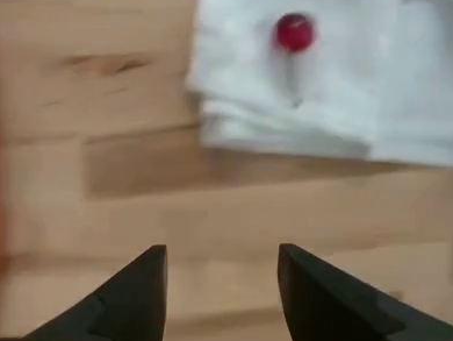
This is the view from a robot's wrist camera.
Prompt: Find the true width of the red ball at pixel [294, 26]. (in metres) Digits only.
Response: 0.022

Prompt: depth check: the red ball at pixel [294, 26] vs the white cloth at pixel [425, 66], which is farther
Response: white cloth

